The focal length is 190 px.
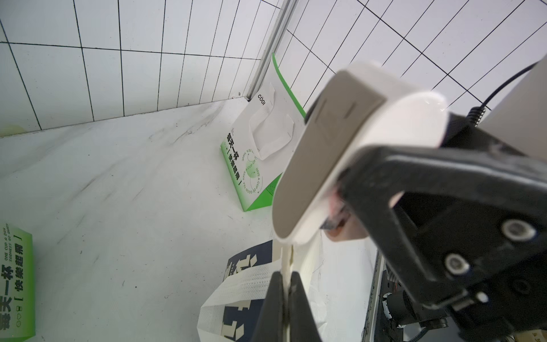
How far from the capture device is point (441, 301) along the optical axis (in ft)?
0.260

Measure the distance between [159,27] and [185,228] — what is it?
0.383 meters

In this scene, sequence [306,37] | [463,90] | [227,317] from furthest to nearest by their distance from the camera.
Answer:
[306,37], [463,90], [227,317]

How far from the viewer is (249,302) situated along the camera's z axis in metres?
0.176

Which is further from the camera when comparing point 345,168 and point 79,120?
point 79,120

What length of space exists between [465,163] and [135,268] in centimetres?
39.2

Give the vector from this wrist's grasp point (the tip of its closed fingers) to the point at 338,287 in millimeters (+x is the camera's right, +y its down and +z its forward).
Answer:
(133, 208, 367)

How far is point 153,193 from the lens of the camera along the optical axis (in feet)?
1.219

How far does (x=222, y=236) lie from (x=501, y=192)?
0.401m

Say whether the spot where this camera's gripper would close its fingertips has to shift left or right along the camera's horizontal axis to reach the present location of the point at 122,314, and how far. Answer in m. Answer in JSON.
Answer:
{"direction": "left", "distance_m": 0.218}

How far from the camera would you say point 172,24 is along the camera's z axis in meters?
0.405

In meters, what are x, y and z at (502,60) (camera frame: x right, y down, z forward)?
(0.508, -0.243, 0.444)

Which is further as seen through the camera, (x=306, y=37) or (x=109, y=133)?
(x=306, y=37)

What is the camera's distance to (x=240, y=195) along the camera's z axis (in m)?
0.453

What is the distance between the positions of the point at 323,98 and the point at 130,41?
1.584 feet

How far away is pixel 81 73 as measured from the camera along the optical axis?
1.133ft

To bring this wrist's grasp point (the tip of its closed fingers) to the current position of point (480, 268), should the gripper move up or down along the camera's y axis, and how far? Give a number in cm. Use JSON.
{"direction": "up", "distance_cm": 1.7}

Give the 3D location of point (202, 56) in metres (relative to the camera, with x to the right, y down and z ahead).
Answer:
(-0.213, -0.289, 0.511)

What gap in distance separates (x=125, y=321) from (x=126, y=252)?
0.087 metres

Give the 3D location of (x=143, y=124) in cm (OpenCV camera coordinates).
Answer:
(-32.8, -10.5, 45.1)

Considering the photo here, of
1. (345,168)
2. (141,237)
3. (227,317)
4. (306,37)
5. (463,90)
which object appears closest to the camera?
(345,168)

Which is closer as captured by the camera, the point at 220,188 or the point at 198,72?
the point at 220,188

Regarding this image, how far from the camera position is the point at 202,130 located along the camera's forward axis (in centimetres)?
53.8

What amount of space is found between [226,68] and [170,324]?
0.613 metres

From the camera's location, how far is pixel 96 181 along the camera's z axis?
1.095 feet

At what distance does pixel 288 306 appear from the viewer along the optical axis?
75 mm

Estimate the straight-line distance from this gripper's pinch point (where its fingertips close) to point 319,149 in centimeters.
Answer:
6.9
